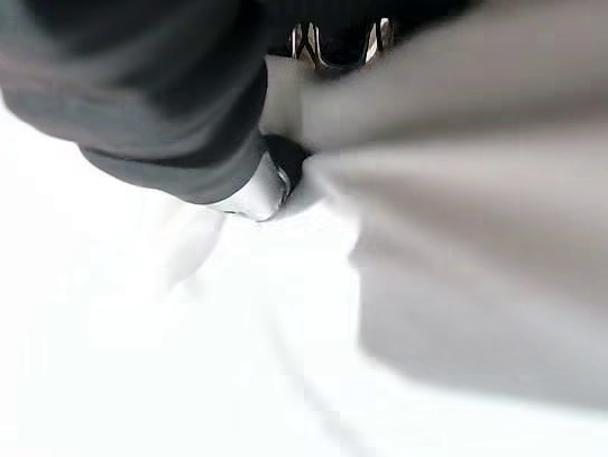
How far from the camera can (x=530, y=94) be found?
0.382 feet

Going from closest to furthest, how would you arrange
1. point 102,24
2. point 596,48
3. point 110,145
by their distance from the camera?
point 102,24, point 110,145, point 596,48

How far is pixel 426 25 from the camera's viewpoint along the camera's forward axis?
12.7 cm

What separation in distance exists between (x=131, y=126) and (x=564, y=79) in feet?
0.409

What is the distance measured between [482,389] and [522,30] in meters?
0.117

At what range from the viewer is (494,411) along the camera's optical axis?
12.1cm

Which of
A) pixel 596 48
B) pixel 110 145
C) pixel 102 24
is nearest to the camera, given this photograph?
pixel 102 24

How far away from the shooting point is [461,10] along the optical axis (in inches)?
4.89

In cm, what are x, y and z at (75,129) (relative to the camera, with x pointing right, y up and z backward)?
(-4.2, 1.8, -6.4)

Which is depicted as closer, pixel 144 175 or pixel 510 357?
pixel 144 175

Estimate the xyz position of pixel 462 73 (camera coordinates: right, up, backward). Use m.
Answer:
(0.053, 0.052, -0.123)

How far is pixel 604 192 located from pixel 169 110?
0.124 metres

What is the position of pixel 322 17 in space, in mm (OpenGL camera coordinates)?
(6, 70, -119)

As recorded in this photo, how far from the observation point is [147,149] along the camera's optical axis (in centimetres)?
7.0

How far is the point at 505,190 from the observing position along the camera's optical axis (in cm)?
11.9

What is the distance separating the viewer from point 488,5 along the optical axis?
12.1cm

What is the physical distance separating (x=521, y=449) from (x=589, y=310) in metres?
0.050

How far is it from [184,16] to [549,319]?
130 mm

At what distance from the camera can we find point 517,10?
0.117 m

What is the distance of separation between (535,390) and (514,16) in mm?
121

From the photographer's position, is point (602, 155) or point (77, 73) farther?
point (602, 155)

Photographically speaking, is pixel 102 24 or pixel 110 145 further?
pixel 110 145

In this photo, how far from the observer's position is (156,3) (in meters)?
0.048
